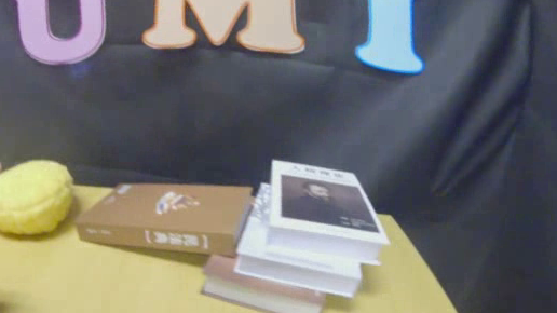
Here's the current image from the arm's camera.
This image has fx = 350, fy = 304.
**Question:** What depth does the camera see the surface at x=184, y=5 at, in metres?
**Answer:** 0.74 m.

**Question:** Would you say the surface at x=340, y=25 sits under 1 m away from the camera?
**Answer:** Yes.

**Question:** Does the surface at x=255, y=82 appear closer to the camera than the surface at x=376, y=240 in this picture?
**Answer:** No.

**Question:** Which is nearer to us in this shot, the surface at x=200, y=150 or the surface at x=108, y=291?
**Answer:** The surface at x=108, y=291.

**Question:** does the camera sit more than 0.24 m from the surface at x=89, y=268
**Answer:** Yes.

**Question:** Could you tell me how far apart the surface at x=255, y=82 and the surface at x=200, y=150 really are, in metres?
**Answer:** 0.23 m.

